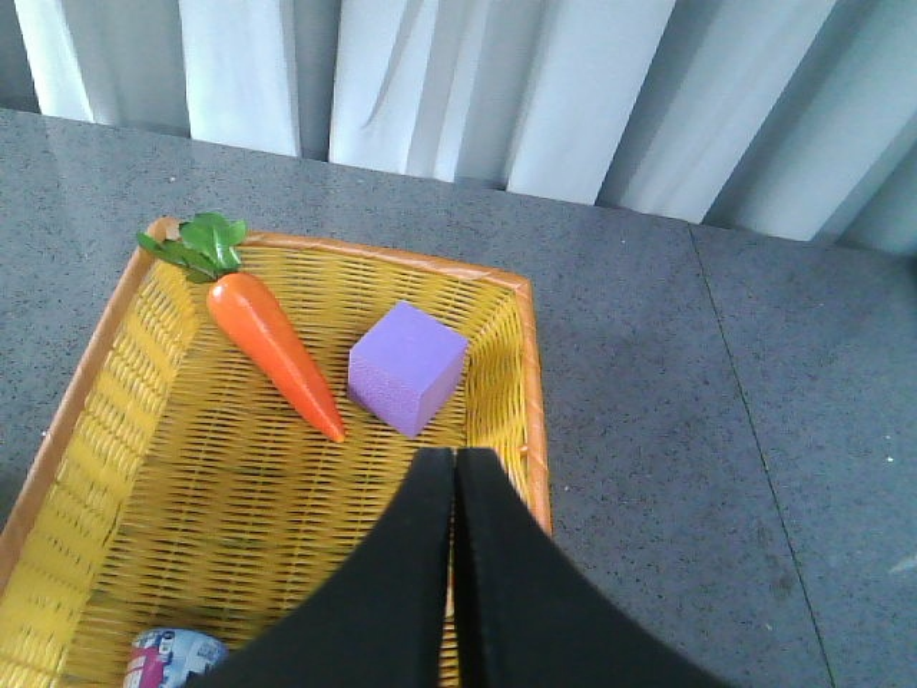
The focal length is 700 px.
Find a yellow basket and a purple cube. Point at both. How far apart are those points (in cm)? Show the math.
Yellow basket: pixel (182, 502), depth ~ 44.6 cm
Purple cube: pixel (406, 361), depth ~ 47.5 cm
Difference in the image plane ~ 16.3 cm
Depth difference = 47.5 - 44.6 = 2.9 cm
Distance = sqrt(difference in the image plane**2 + depth difference**2) = sqrt(16.3**2 + 2.9**2) = 16.6 cm
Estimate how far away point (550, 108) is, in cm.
64.7
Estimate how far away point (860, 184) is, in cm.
73.4
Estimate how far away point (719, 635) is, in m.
0.47
